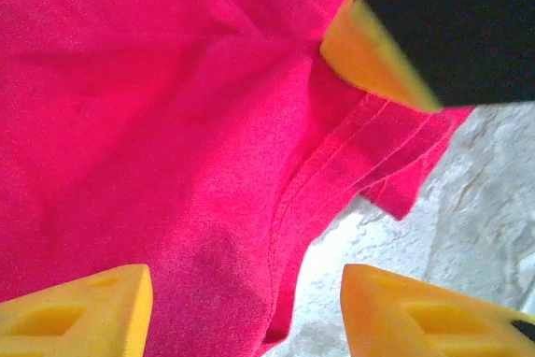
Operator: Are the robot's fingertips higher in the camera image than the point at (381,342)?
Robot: Yes.
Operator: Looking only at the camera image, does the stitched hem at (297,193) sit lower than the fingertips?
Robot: No.
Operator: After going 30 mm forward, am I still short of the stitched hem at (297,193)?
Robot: Yes.
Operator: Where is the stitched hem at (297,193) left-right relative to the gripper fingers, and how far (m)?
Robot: 0.020 m right, roughly.
